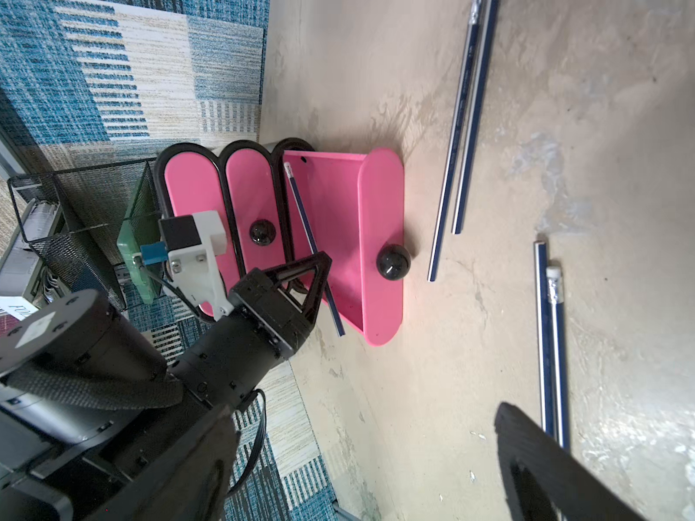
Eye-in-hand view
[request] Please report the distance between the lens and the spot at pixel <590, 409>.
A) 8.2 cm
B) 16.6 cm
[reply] B) 16.6 cm
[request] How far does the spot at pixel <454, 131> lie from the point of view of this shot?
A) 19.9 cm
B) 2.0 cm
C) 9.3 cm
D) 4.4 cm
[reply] A) 19.9 cm
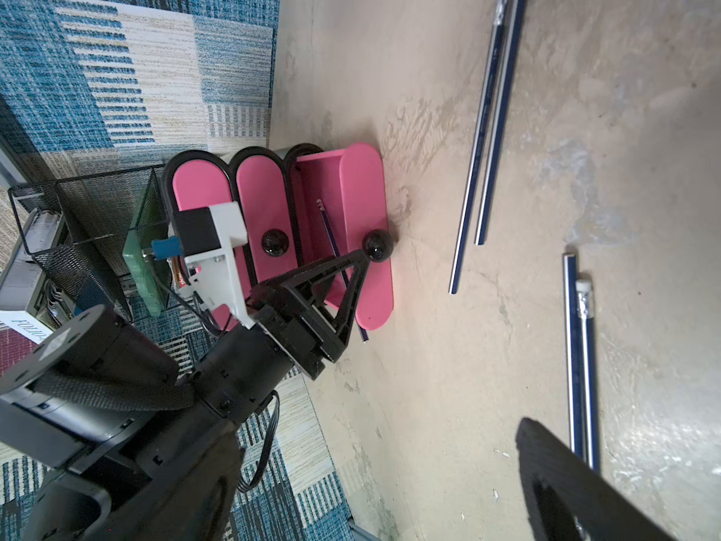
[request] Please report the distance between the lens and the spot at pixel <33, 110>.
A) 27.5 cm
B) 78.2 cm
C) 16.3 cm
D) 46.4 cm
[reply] D) 46.4 cm
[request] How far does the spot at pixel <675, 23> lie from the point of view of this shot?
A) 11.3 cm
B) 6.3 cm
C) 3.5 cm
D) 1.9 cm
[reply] A) 11.3 cm
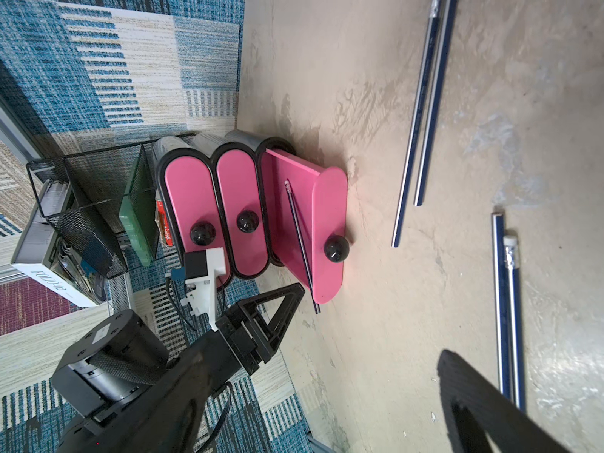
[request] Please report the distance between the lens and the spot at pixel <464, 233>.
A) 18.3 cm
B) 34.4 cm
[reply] A) 18.3 cm
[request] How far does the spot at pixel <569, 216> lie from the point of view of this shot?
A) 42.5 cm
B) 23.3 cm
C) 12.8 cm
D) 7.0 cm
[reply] C) 12.8 cm
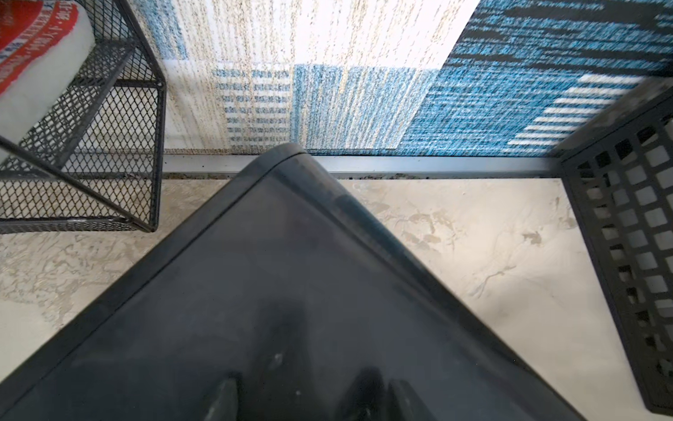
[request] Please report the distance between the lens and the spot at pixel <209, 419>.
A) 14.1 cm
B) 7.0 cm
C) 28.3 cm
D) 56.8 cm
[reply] B) 7.0 cm
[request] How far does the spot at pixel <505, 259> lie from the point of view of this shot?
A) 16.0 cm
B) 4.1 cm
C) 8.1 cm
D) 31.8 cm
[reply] D) 31.8 cm
